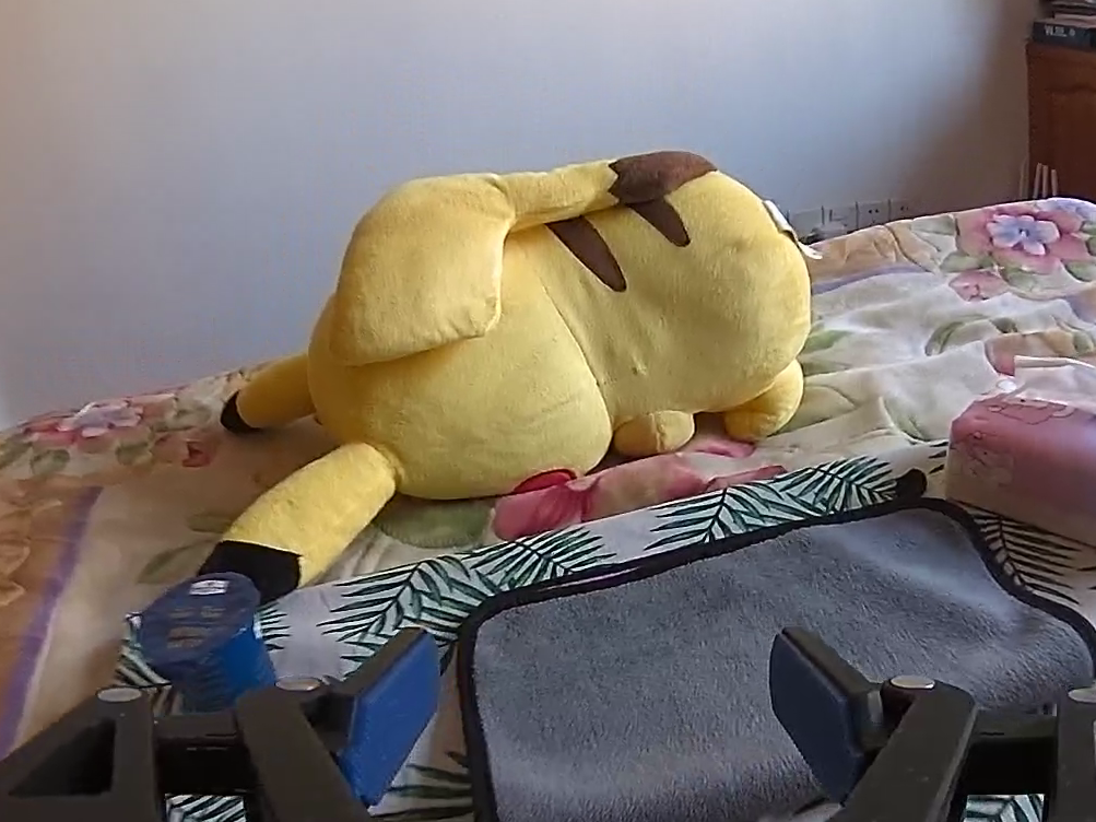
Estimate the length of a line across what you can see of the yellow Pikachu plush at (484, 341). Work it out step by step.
Actual span ≈ 22.2 cm
Endpoints: (432, 177), (529, 481)
Apparent span = √((529 - 432)² + (481 - 177)²) = 319 px
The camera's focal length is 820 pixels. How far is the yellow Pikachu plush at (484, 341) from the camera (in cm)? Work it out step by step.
Depth = focal length · actual span / apparent span = 820 · 22.2 / 319 = 57.1 cm
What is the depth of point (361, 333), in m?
0.48
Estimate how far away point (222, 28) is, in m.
1.20
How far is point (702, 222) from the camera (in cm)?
56.7
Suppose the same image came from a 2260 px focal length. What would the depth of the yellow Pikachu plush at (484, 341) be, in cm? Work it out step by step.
Depth = focal length · actual span / apparent span = 2260 · 22.2 / 319 = 157.3 cm
